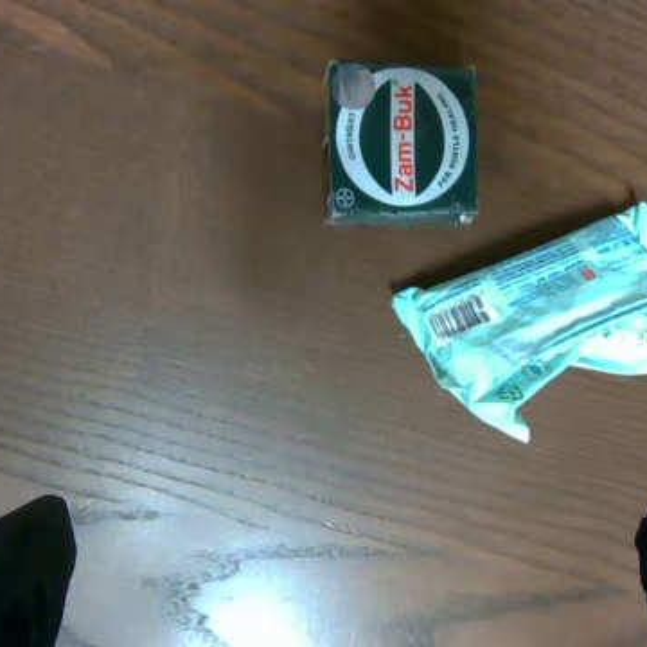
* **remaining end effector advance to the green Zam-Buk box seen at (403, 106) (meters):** 0.182
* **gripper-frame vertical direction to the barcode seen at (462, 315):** down
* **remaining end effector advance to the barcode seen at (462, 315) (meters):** 0.150
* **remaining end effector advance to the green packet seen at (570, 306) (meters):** 0.148
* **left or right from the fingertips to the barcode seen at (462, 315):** right
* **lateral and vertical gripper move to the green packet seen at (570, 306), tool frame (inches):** right by 3.5; down by 1.0
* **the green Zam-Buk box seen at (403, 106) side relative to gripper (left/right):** right
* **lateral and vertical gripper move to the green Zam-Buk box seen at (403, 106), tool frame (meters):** right by 0.020; up by 0.047
